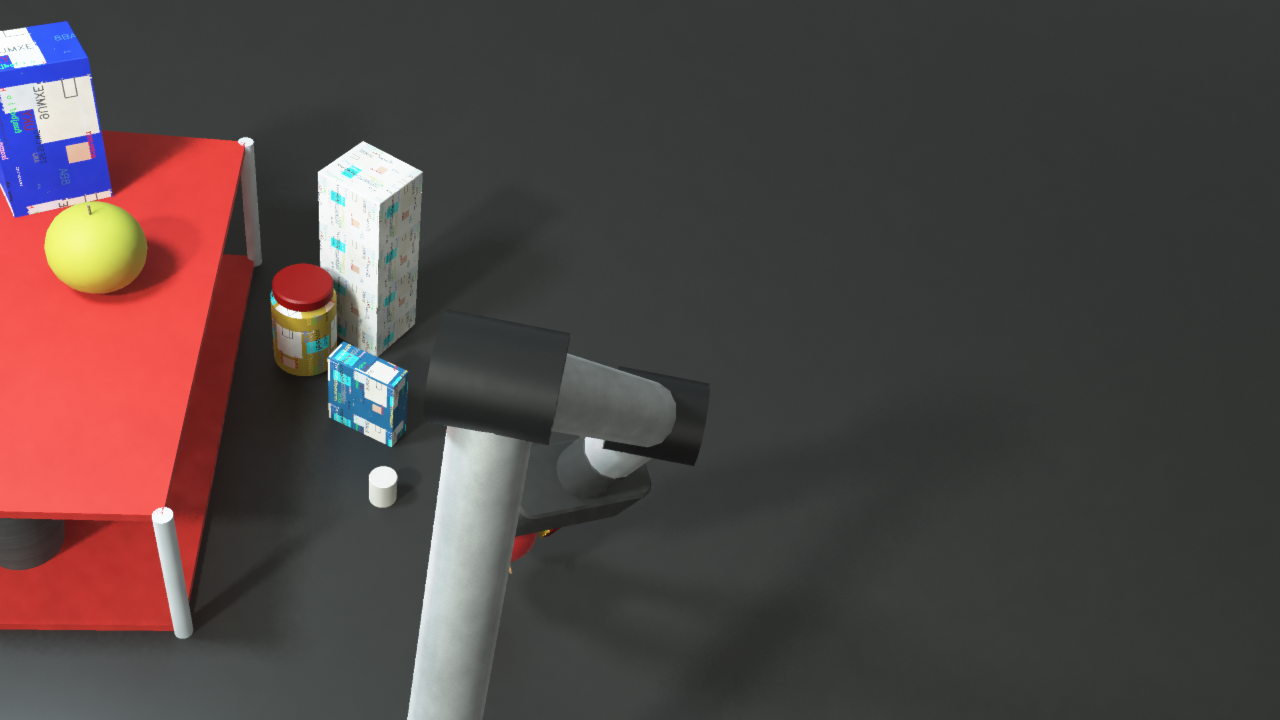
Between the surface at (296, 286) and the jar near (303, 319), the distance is 0.1 feet.
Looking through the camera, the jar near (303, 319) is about 4.0 feet away.
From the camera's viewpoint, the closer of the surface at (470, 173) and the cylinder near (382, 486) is the cylinder near (382, 486).
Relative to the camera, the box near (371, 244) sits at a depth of 3.9 feet.
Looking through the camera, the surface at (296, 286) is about 4.0 feet away.
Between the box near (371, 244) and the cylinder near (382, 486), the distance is 0.8 feet.
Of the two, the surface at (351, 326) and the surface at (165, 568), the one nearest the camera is the surface at (165, 568).
